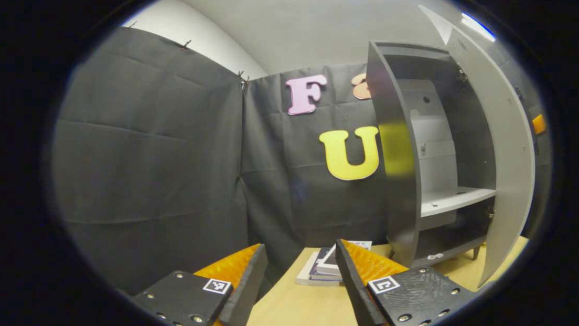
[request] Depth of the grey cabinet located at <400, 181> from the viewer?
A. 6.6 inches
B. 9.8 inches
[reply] A
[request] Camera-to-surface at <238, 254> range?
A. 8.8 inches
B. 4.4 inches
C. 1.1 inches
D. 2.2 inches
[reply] B
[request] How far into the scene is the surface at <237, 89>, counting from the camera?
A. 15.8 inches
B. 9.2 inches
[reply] A
